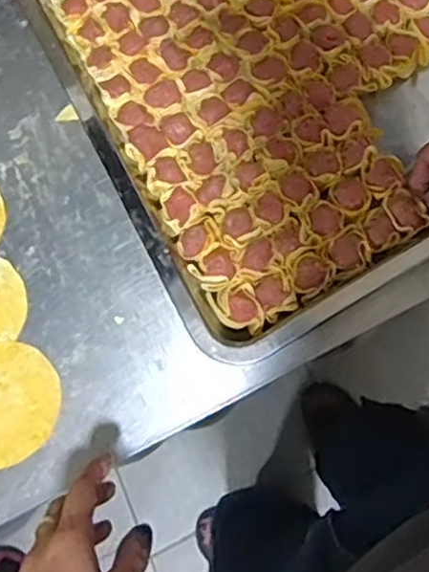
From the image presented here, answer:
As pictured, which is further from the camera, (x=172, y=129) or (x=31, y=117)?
(x=31, y=117)

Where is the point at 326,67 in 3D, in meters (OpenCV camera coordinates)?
(0.091, -0.178, 0.517)

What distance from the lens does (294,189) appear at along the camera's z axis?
501 millimetres

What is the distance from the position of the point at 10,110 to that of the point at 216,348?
27.2cm

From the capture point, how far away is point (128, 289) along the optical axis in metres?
0.539

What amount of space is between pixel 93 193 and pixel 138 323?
0.112 meters

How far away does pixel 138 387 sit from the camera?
0.533 meters

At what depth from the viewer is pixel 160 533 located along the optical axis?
4.414 feet

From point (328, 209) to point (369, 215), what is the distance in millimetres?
32

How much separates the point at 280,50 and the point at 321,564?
1.198 ft

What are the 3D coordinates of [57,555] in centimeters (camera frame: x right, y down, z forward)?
(-8.1, 13.8, 40.5)

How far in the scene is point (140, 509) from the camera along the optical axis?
1345 mm

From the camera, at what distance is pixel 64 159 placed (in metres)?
0.557

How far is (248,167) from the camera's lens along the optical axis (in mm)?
509

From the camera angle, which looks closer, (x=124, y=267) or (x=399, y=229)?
(x=399, y=229)

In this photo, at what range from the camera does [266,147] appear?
510 mm

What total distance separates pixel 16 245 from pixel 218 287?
170 millimetres

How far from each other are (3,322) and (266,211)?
220 mm

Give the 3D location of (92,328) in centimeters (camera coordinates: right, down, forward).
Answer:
(-9.2, 2.8, 53.8)

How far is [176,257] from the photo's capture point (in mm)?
504
